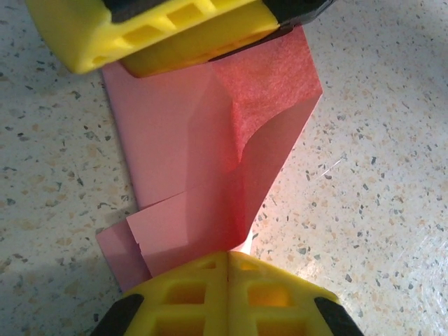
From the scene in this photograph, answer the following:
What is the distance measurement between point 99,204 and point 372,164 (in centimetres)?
13.4

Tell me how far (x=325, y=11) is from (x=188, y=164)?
0.144 metres

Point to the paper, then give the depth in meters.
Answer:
(203, 161), 0.111 meters

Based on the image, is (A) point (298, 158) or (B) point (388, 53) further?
(B) point (388, 53)

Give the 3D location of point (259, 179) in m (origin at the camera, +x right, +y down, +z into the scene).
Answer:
(0.014, 0.004, 0.108)

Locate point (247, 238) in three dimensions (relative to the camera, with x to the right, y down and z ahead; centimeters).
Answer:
(0.9, 2.7, 10.6)

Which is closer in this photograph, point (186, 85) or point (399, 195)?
point (186, 85)

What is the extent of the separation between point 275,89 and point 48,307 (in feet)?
0.374

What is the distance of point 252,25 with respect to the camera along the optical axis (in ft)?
0.313

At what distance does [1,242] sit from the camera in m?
0.083

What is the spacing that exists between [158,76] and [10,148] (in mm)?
60

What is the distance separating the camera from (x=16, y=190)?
89 mm

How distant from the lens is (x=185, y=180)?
10.6 centimetres

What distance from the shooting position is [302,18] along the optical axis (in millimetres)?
101

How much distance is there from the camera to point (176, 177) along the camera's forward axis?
10.5 cm

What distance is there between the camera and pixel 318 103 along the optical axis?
0.146 m

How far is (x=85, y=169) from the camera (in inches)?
3.84
